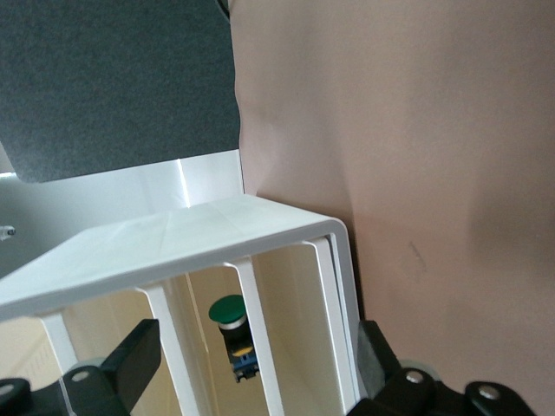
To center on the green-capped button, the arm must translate left.
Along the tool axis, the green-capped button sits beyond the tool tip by 14.7cm.
